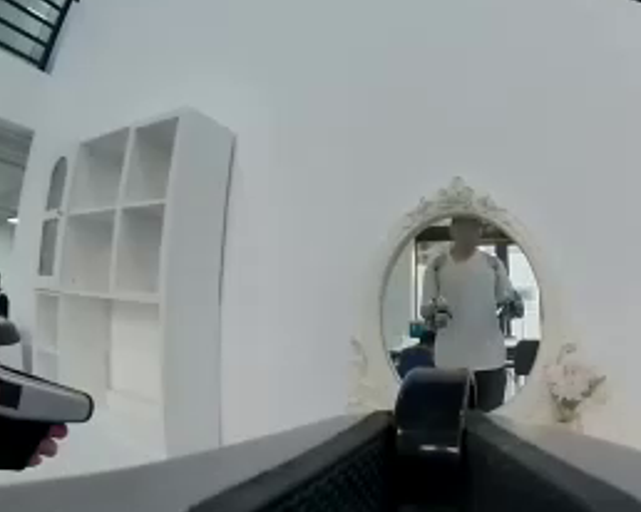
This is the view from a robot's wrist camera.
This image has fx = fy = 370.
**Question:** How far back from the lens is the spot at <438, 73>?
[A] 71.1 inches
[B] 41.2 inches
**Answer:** [B] 41.2 inches

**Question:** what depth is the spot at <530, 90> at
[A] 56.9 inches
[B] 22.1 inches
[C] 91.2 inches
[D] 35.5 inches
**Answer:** [D] 35.5 inches

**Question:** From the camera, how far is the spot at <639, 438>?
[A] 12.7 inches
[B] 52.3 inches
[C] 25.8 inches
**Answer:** [C] 25.8 inches

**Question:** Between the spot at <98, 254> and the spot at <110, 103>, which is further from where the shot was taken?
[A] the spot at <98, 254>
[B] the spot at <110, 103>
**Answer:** [B] the spot at <110, 103>

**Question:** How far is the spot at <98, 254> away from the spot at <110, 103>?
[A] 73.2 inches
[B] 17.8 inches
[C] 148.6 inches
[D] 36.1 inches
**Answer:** [D] 36.1 inches

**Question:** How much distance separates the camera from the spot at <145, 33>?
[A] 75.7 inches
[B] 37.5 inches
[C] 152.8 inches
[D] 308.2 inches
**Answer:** [A] 75.7 inches

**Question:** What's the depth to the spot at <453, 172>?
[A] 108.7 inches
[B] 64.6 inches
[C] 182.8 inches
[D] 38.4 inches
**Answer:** [D] 38.4 inches

